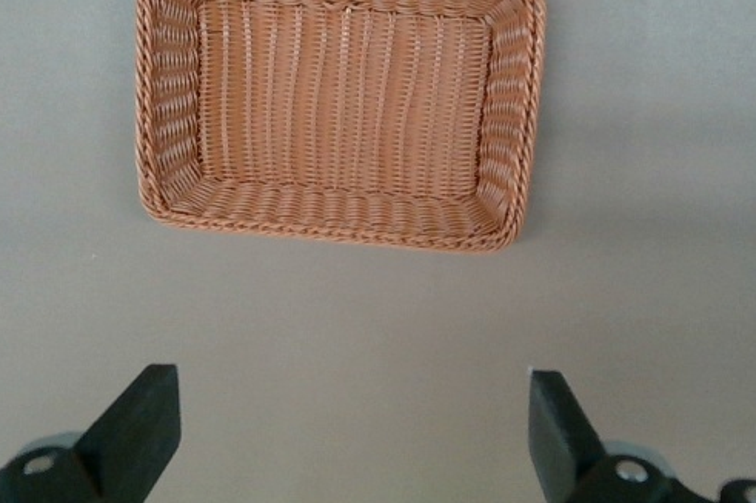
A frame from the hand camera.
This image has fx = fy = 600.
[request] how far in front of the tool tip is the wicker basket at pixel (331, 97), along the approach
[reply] Measured along the approach axis, the fingertips are short of the wicker basket at pixel (331, 97) by 16.3 in.
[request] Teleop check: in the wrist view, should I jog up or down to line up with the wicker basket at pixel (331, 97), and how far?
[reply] In gripper coordinates, the vertical delta from the gripper's pointing axis to the wicker basket at pixel (331, 97) is 4.0 in up.
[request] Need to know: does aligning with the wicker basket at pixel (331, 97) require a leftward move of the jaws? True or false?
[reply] true
